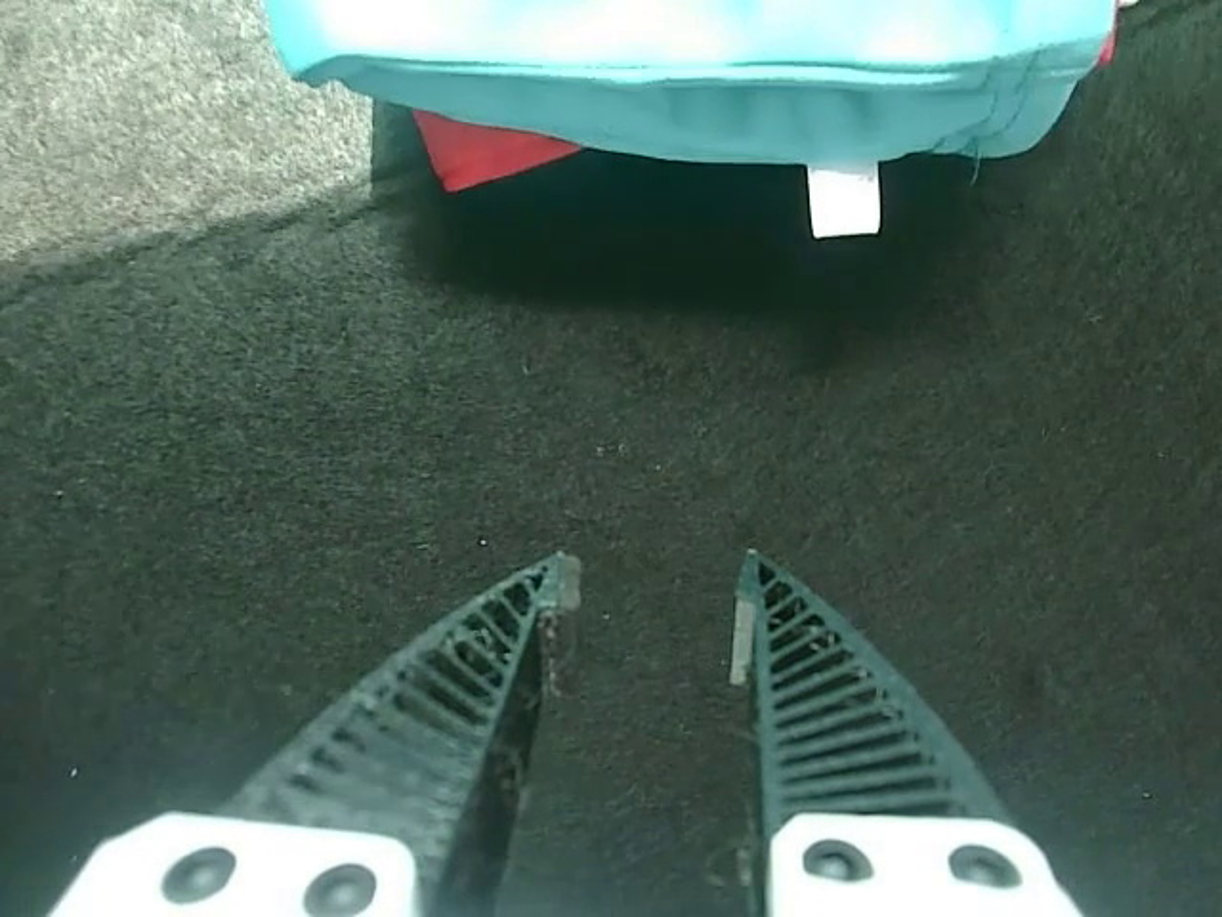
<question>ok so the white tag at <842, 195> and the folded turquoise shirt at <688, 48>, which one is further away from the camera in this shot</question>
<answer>white tag</answer>
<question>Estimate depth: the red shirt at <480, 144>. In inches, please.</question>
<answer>7.0</answer>
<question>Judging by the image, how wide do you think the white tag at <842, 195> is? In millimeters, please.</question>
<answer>15</answer>
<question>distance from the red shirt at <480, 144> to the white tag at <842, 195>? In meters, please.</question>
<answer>0.076</answer>
